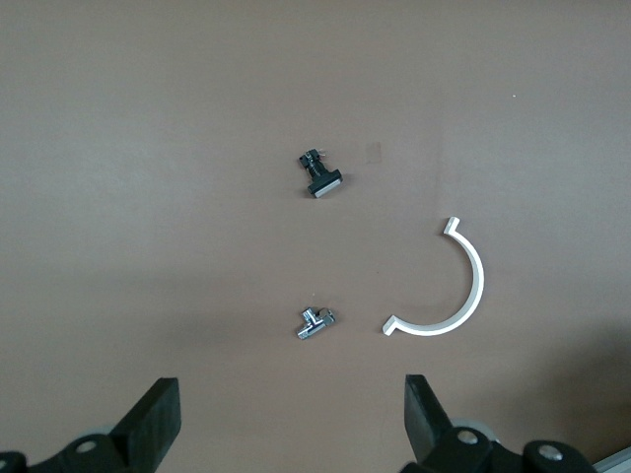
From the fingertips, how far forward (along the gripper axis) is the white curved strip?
37.9 cm.
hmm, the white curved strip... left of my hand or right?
Right.
